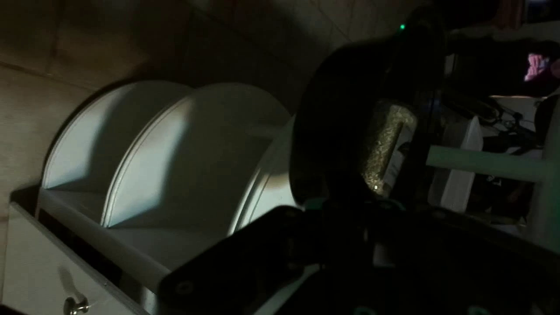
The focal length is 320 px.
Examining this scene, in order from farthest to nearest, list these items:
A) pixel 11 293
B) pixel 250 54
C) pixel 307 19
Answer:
pixel 307 19
pixel 250 54
pixel 11 293

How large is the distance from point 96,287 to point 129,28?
2.077 feet

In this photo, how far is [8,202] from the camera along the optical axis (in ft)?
2.139

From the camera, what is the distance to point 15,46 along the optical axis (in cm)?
62.1

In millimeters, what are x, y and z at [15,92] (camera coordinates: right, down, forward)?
(-525, -132, 634)

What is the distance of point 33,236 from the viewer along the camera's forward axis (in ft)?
1.737

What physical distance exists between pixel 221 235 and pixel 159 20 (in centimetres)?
60.7

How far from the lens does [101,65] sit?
74.7cm

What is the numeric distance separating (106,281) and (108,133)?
0.428m

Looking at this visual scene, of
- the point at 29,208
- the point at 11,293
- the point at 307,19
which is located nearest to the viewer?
the point at 11,293

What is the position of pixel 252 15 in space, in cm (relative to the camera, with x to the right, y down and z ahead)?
(-10.0, -48.6, 108.8)

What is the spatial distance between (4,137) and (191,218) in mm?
413

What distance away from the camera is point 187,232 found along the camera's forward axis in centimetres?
53.3

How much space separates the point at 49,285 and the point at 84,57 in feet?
1.600

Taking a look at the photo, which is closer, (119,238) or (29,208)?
(119,238)

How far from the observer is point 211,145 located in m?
0.602

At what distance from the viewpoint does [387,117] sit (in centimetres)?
23.6

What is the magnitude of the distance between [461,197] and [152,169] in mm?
1998

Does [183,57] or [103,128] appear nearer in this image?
[103,128]

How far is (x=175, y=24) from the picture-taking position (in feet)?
2.873

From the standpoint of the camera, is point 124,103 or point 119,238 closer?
point 119,238

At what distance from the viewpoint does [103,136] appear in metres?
0.709

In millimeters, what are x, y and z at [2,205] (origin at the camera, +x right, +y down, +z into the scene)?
(-559, 93, 642)
